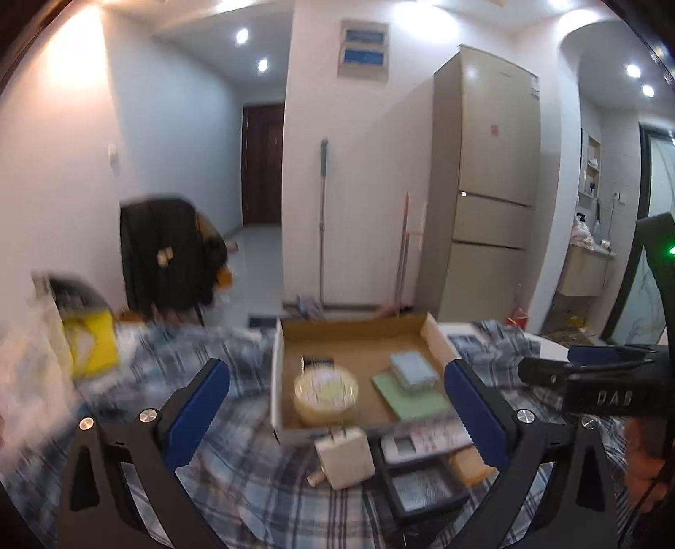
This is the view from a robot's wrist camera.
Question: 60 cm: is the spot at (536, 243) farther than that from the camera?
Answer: Yes.

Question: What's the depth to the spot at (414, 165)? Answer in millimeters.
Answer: It's roughly 1469 mm from the lens.

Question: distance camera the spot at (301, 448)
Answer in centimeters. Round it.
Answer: The camera is 24 cm from the spot at (301, 448).

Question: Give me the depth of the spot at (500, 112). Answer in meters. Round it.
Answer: Estimated at 0.88 m.

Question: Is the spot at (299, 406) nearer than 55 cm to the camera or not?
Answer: Yes.

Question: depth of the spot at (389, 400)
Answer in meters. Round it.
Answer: It's about 0.29 m away.

